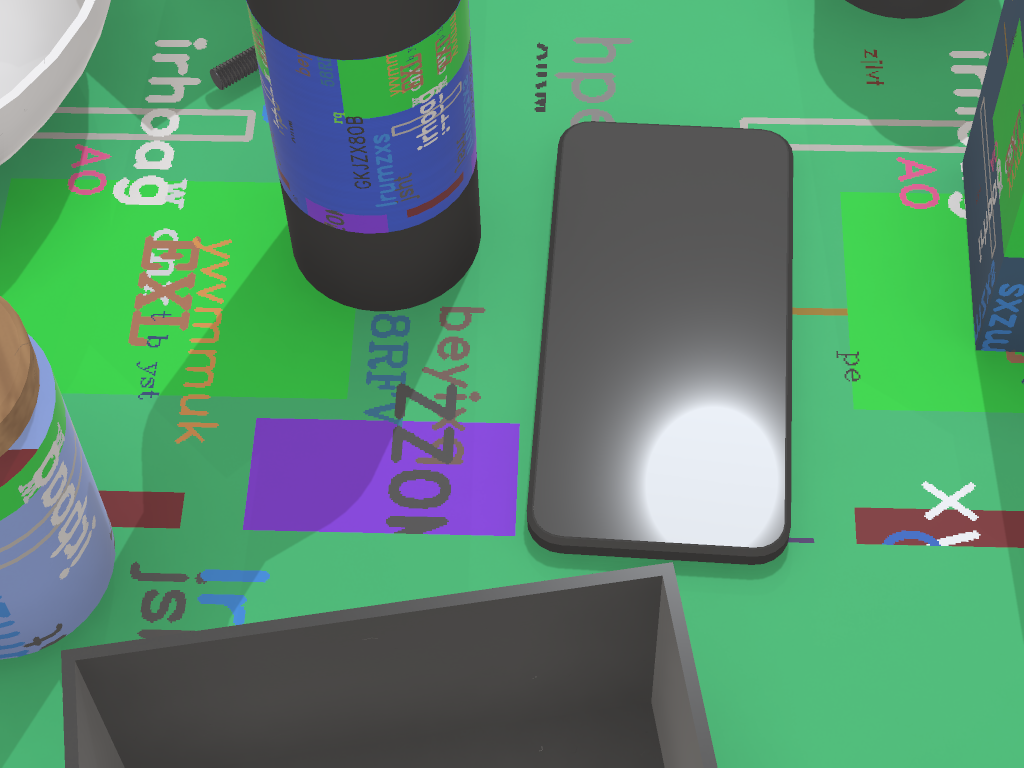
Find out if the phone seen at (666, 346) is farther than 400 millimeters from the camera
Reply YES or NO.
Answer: YES
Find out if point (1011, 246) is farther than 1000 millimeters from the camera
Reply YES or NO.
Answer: NO
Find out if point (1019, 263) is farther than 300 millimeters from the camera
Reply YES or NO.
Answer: YES
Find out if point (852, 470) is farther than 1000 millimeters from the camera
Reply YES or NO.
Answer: NO
